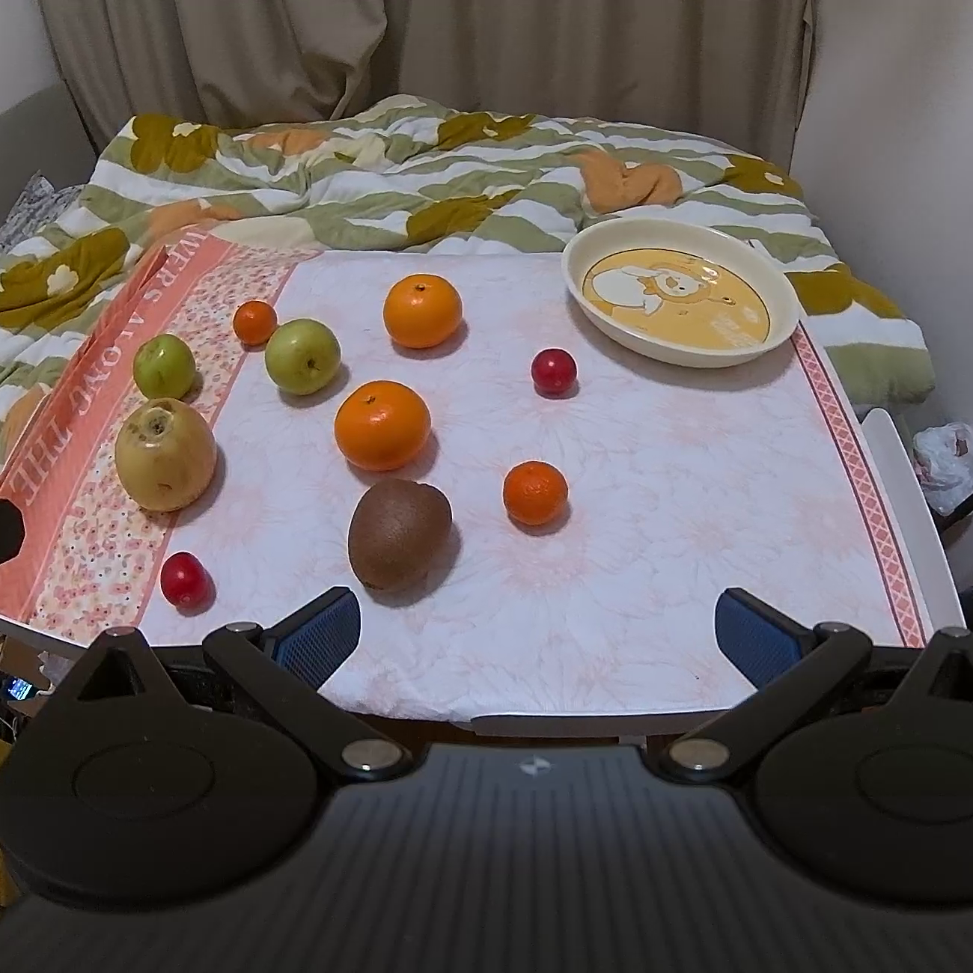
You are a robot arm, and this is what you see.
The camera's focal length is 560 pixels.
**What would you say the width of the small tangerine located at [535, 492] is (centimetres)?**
3.6 centimetres

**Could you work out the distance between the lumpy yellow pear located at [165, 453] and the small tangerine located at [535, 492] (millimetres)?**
223 millimetres

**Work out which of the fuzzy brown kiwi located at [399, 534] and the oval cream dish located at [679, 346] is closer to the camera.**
the fuzzy brown kiwi

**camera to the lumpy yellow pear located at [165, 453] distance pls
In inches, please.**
11.1 inches

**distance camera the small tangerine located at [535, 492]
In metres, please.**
0.304 metres

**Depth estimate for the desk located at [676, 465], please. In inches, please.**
13.8 inches

